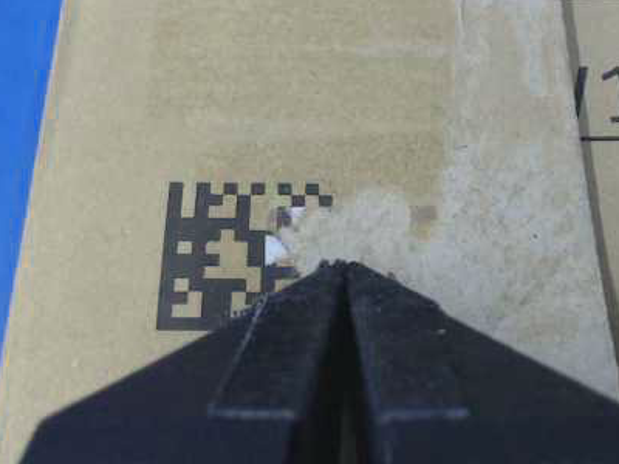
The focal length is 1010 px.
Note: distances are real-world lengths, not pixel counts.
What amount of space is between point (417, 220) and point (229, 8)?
2.33 inches

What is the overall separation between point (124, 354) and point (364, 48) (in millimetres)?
75

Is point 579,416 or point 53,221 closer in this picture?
point 579,416

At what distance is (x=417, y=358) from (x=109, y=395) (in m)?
0.03

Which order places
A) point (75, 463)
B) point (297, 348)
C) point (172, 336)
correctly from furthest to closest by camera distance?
point (172, 336) > point (297, 348) > point (75, 463)

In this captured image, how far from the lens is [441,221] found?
0.18 metres

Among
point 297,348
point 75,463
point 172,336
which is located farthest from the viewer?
point 172,336

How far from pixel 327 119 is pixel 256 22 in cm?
2.7

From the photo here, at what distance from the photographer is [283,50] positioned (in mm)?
196

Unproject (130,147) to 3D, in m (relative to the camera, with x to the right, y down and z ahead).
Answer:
(-0.032, -0.015, 0.185)

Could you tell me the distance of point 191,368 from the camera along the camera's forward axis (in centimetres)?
11.1

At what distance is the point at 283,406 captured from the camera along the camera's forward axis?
0.10m

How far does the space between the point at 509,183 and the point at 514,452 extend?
9.9 cm

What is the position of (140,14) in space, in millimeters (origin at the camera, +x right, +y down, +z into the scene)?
(-33, -42, 199)

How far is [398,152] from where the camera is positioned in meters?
0.18

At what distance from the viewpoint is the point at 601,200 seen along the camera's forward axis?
0.18 m

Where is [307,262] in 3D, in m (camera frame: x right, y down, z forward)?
(0.000, 0.005, 0.174)

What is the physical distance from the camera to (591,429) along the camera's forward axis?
91mm

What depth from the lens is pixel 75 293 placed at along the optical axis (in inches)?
6.76

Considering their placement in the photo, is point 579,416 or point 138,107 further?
point 138,107

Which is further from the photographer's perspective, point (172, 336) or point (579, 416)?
point (172, 336)

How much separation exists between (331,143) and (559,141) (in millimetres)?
42

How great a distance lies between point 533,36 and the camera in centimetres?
19.6
